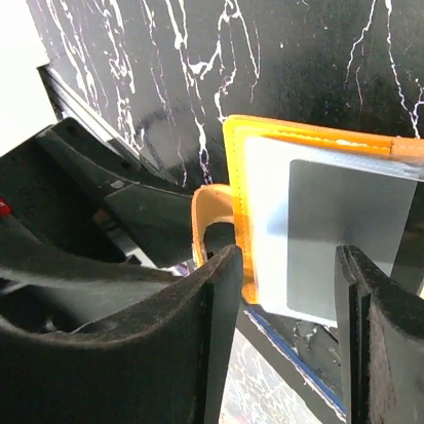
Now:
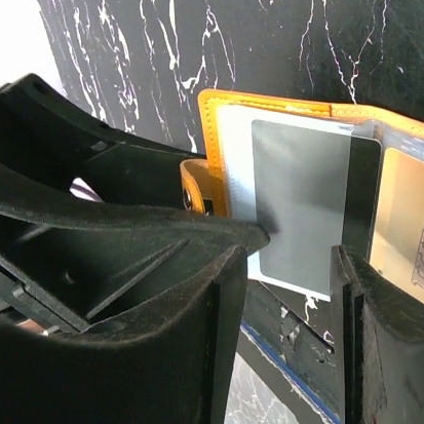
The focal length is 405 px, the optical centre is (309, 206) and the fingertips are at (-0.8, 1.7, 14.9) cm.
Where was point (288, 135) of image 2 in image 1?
[337, 175]
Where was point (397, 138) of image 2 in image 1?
out of view
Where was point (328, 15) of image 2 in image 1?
[392, 26]
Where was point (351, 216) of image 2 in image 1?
[403, 257]
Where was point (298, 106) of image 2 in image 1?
[351, 139]
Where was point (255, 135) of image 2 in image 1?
[293, 173]
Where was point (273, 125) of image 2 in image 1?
[318, 166]
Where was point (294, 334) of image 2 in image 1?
[310, 334]
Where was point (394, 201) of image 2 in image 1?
out of view
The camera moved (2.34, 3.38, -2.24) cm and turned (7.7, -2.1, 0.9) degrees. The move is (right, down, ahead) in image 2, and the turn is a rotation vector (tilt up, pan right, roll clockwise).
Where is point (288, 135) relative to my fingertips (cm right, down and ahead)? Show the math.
Same point in image 1: (337, 175)
Lens distortion: small
Corrected for the turn = (337, 175) rotated by (-7.7, 2.1, -0.9) degrees = (352, 229)
Parallax in y = 229 - 135 = 94 px
Pixels from centre = 229 - 206 = 23 px
Depth = (focal length · move down - pixels from centre · move ahead) / parallax = (405 · 3.38 - 23 · (-2.24)) / 94 = (1368.9 - (-51.52)) / 94 = 1420.42 / 94 = 15.1 cm
Right of the camera = (x - centre x) · depth / focal length = (288 - 309) · 15.1 / 405 = -0.8 cm
Down from the camera = (y - centre y) · depth / focal length = (135 - 206) · 15.1 / 405 = -2.6 cm
From the fingertips = (right, down, depth) - fingertips = (-0.8, -2.6, 15.1) - (-0.8, 1.7, 14.9) = (0.0, -4.3, 0.2) cm
Would closing now pinch that exact spot? no
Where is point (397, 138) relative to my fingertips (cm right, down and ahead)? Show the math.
Same point in image 1: out of view, so can't triangulate
Depth by eye ≈ 14.0 cm
Right of the camera = (x - centre x) · depth / focal length = (397 - 309) · 14.0 / 405 = 3.0 cm
Down from the camera = (y - centre y) · depth / focal length = (138 - 206) · 14.0 / 405 = -2.4 cm
From the fingertips = (right, down, depth) - fingertips = (3.0, -2.4, 14.0) - (-0.8, 1.7, 14.9) = (3.8, -4.1, -0.9) cm
Would closing now pinch that exact spot? no
